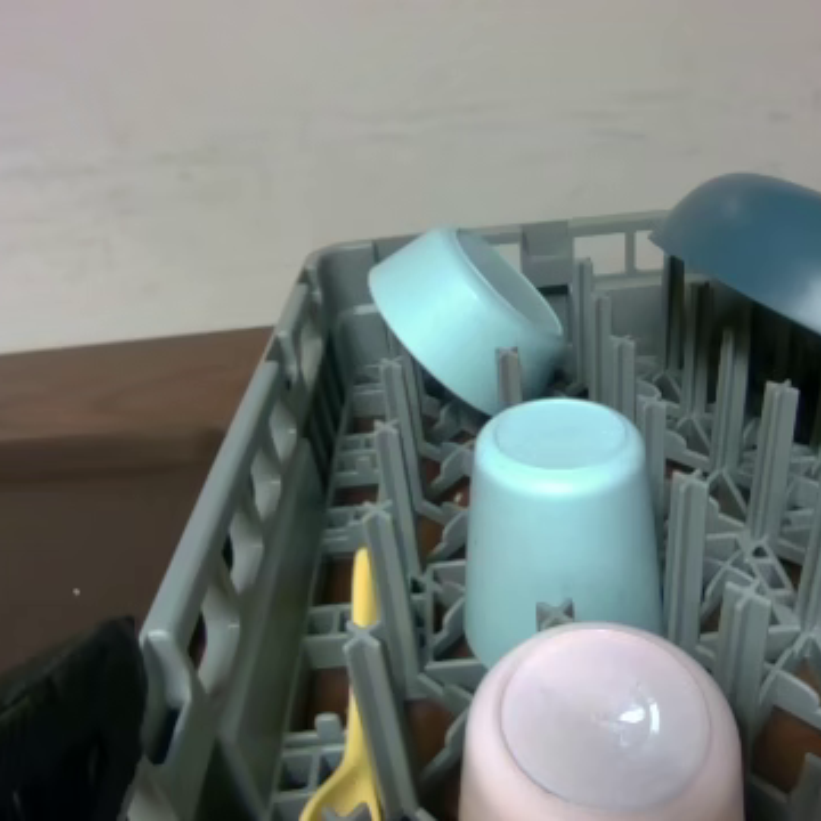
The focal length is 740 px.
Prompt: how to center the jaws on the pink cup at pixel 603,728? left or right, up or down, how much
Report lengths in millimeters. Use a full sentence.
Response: Depth aside, aligning with the pink cup at pixel 603,728 needs a move of 23 mm to the right and 52 mm down.

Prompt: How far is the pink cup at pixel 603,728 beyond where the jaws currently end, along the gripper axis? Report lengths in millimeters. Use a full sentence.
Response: The approach depth from the fingertips to the pink cup at pixel 603,728 is about 39 mm.

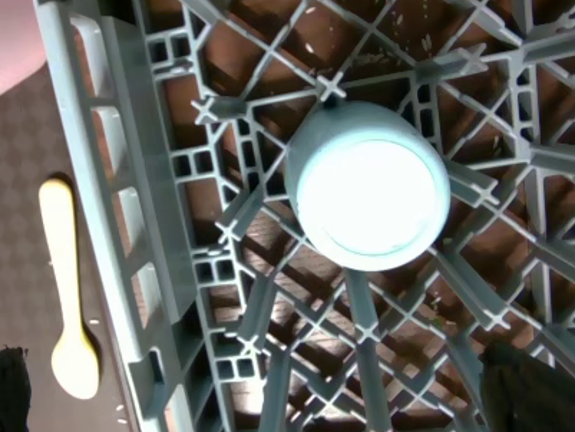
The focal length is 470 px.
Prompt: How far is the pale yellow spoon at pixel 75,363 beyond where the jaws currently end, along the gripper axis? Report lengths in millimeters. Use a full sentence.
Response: The approach depth from the fingertips to the pale yellow spoon at pixel 75,363 is about 181 mm.

